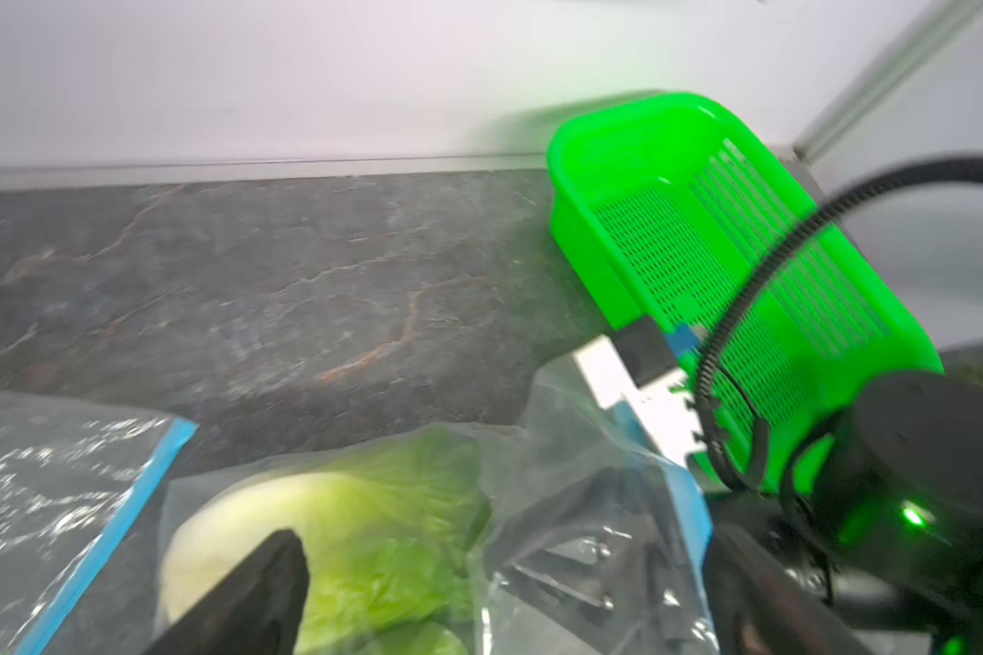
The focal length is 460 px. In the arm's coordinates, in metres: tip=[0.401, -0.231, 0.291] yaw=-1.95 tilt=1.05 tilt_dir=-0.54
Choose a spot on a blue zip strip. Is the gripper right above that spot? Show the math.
Blue zip strip: at (180, 432)
Going straight down, the gripper lands at: (390, 589)
Offset right in the picture ≈ -0.141 m
Offset up in the picture ≈ 0.076 m
Picture right, in the arm's axes = (cos(yaw), sin(yaw)) = (cos(-1.95), sin(-1.95)) = (-0.370, -0.929)
Picture up, in the arm's axes = (-sin(yaw), cos(yaw)) = (0.929, -0.370)
Move = offset right × picture right + offset up × picture up = -0.141 × (-0.370, -0.929) + 0.076 × (0.929, -0.370) = (0.123, 0.103) m
New position = tip + move = (0.401, -0.231) + (0.123, 0.103) = (0.524, -0.128) m
Length of the move = √(0.123² + 0.103²) = 0.160 m
Lined up (within 0.02 m)? 0.160 ≥ 0.02, so no
